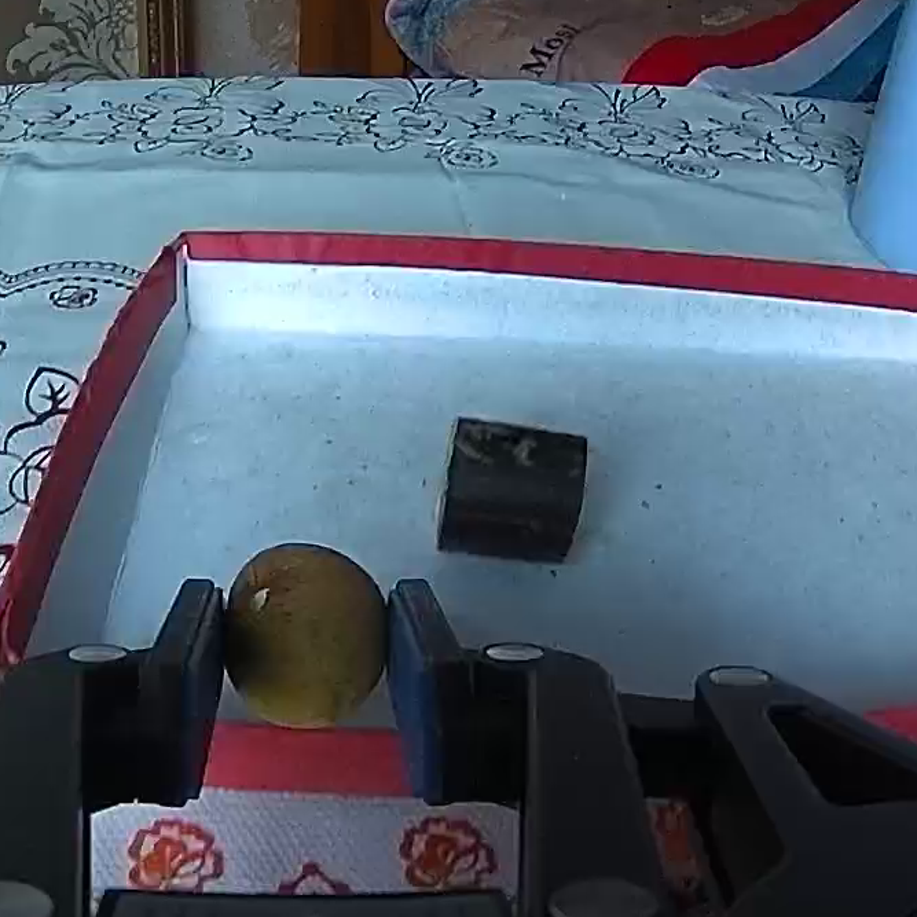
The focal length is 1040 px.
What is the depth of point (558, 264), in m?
0.33
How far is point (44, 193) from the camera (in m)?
0.45
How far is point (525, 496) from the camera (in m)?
0.24
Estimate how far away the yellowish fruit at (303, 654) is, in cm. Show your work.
Actual size ≈ 2.6 cm
Opposite edges: (301, 728), (308, 545)
Size in the image = √((308 − 301)² + (728 − 545)²) = 183 px
Depth = focal length × actual size ÷ size in the image = 1040 × 2.6 ÷ 183 = 14.8 cm
